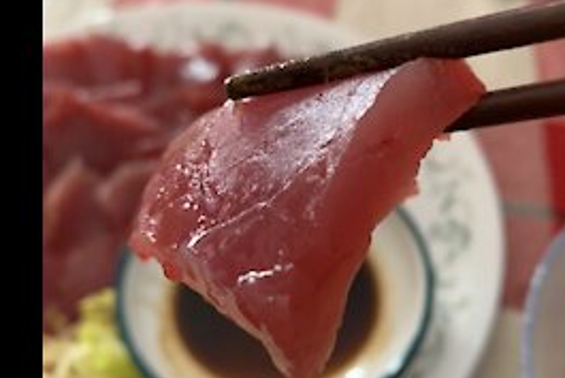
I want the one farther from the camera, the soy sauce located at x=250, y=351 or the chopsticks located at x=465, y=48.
The soy sauce
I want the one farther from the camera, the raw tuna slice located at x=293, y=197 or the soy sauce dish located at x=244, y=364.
The soy sauce dish
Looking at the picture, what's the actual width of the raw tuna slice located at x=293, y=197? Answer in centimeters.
4.1 centimeters
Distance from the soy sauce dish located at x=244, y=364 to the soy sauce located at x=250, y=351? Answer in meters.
0.005 meters
